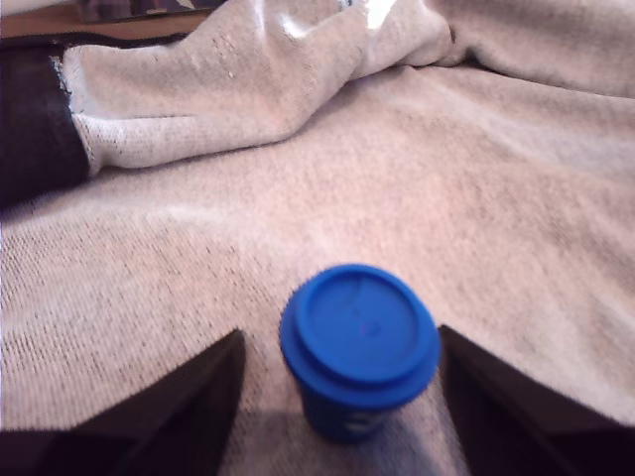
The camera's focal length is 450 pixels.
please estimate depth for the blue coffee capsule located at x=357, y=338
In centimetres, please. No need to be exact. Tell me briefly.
Depth: 9 cm.

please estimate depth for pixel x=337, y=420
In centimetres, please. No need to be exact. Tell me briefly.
Depth: 10 cm.

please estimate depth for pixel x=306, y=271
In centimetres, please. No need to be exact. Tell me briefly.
Depth: 16 cm.

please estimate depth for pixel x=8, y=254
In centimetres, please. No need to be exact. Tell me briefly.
Depth: 16 cm.

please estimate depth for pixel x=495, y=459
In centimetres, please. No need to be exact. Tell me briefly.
Depth: 10 cm.

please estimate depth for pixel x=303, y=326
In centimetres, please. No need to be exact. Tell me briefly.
Depth: 9 cm.

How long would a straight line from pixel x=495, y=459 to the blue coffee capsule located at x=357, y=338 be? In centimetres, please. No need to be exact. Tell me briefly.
approx 4 cm

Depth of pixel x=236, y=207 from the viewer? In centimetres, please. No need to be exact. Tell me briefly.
Approximately 18 cm.

